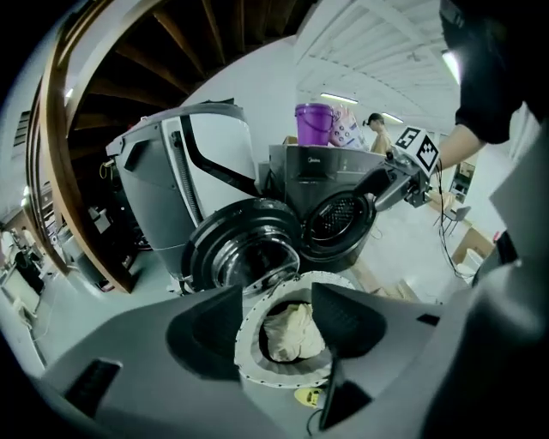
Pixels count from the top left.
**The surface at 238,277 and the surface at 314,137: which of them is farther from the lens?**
the surface at 314,137

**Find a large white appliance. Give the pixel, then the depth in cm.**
171,171, 40.6 cm

